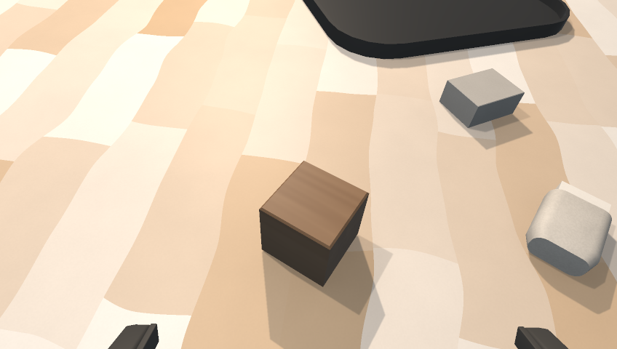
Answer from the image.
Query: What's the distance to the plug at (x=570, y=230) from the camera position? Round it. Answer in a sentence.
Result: The camera is 16cm from the plug at (x=570, y=230).
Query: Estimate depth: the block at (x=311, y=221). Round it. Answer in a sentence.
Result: It's about 14cm away.
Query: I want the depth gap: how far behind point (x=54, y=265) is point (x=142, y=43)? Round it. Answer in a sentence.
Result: That's about 11cm.
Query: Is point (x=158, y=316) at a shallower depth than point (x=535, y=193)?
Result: Yep.
